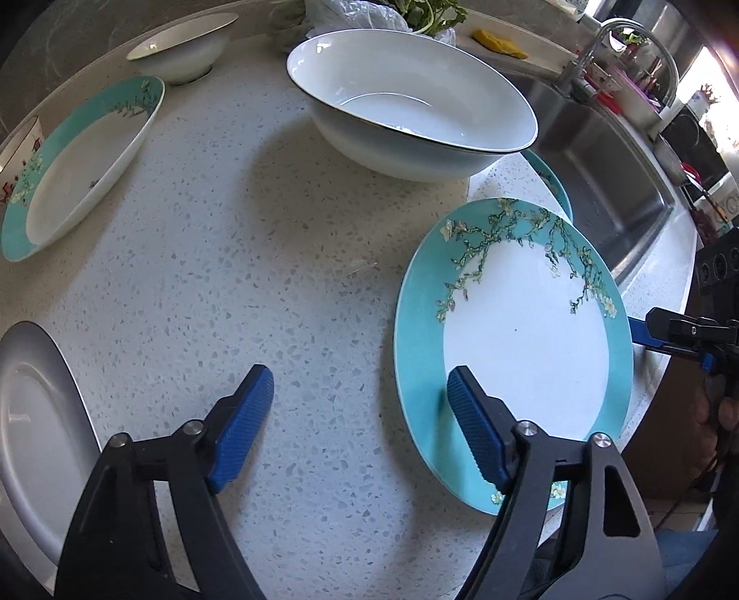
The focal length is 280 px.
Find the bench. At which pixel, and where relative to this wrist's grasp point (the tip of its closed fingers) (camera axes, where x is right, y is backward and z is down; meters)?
[259,259], offset (-0.055, -0.013, -0.057)

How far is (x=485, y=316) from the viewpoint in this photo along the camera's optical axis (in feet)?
0.476

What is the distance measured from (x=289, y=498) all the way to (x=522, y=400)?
0.431ft

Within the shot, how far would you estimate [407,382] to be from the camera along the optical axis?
11.6 centimetres

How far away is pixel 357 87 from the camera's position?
0.605 ft

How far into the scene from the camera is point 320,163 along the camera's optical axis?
0.170m

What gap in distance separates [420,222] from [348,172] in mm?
57

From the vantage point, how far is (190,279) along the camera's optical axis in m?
0.134

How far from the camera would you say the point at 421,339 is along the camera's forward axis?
127 millimetres

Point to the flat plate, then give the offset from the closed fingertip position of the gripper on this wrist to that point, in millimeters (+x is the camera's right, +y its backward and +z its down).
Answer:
[522,365], offset (90, -10, 2)

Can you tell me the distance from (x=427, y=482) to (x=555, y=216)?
190mm

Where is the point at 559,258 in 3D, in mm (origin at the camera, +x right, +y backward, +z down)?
(141, -169, -30)

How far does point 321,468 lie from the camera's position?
116mm

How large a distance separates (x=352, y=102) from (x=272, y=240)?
13.6cm

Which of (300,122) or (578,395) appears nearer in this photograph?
(578,395)

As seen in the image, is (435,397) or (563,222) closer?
(435,397)

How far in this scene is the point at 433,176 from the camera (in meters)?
0.147

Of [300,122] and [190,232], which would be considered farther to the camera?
[300,122]

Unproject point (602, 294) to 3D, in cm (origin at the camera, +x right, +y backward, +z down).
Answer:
(18.1, -16.0, -0.4)

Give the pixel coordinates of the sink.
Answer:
(596,153)

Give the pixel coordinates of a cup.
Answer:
(19,157)
